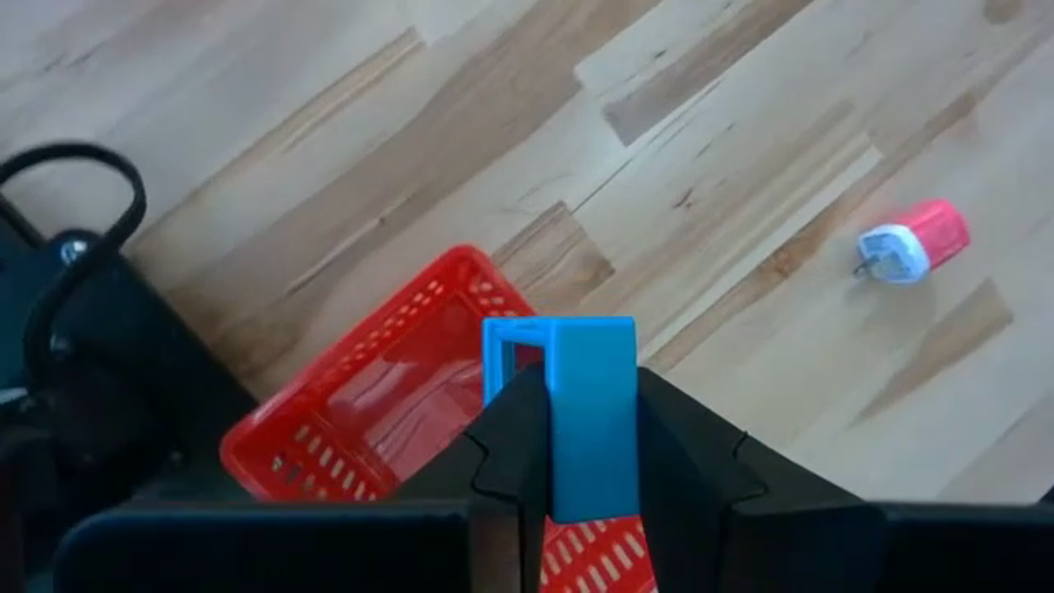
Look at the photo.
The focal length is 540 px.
How much is the width of the pink charger? Roughly is fine.
3cm
Need the farther of the small blue block and the pink charger from the camera.
the pink charger
